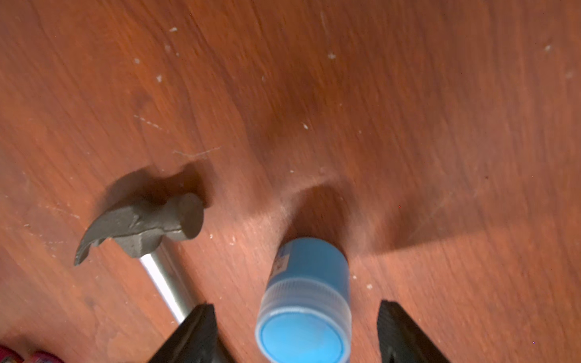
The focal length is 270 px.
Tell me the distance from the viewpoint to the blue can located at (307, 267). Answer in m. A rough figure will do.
approx. 0.10 m
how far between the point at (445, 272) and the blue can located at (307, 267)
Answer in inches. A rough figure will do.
approx. 2 in
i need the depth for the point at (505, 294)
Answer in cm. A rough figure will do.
approx. 10 cm
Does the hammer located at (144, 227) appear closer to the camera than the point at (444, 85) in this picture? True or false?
false
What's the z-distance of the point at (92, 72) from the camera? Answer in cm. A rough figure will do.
approx. 10 cm
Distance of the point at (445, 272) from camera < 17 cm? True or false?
true
